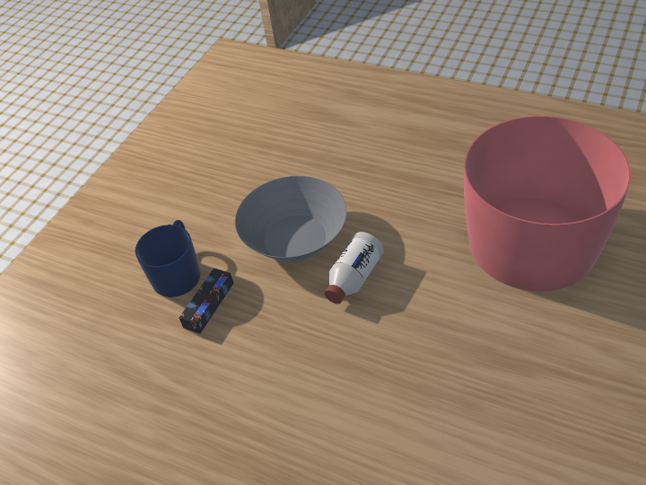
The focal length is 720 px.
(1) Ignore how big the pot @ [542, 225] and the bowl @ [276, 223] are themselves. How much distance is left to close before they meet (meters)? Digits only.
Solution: 0.191
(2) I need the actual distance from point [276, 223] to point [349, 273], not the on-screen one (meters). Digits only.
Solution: 0.215
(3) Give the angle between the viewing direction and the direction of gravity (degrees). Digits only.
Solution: 42
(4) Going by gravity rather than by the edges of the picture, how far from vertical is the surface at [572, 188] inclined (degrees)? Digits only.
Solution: 8
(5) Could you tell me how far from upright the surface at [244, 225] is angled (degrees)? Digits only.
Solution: 33
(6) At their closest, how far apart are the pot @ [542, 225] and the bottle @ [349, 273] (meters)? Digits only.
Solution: 0.137
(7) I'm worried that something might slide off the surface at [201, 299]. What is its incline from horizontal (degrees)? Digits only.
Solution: 0
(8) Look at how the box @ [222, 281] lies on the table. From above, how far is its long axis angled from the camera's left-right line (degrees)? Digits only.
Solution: 65
